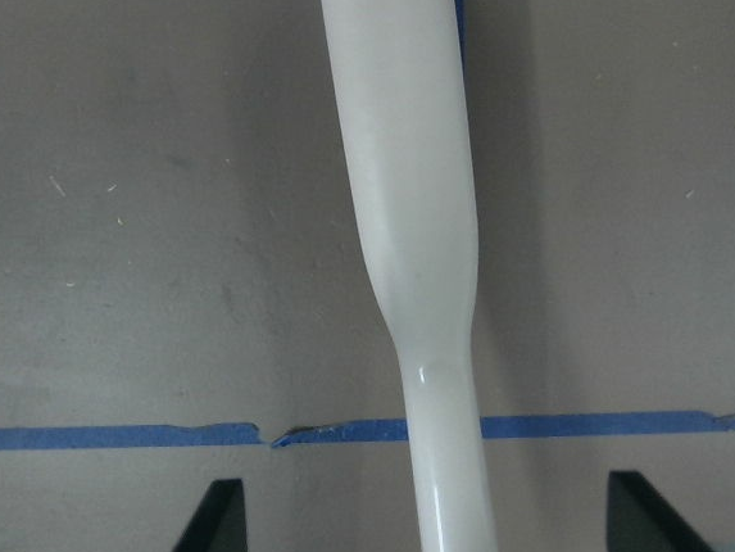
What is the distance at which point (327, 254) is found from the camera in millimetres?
239

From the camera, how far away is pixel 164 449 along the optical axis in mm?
257

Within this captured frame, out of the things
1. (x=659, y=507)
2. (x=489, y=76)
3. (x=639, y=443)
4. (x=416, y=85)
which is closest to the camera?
(x=659, y=507)

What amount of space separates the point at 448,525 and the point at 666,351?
0.12 m

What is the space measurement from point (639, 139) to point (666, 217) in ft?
0.11

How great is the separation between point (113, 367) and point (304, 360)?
0.08 metres

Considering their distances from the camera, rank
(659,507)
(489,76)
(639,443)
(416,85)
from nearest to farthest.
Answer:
(659,507), (416,85), (489,76), (639,443)

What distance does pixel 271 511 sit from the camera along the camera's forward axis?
261mm

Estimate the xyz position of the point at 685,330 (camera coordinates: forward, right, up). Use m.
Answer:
(0.241, 0.130, -0.022)

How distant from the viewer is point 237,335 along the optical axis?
247mm

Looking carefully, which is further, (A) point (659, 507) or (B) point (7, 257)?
(B) point (7, 257)

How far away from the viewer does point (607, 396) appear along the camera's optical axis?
247 millimetres

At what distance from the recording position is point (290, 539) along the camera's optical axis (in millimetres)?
263

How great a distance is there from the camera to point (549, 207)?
0.23 metres

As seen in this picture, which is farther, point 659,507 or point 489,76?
point 489,76

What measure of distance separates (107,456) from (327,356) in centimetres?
10.6

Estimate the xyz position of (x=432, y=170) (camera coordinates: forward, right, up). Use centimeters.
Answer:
(17.9, 2.0, 3.2)

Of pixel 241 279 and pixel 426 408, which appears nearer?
pixel 426 408

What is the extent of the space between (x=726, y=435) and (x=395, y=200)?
0.600 ft

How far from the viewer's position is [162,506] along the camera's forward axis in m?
0.26

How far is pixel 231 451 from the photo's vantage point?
0.840 feet

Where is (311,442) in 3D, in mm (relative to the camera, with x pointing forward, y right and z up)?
(254, -24, -71)

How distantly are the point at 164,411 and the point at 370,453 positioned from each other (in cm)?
8.9
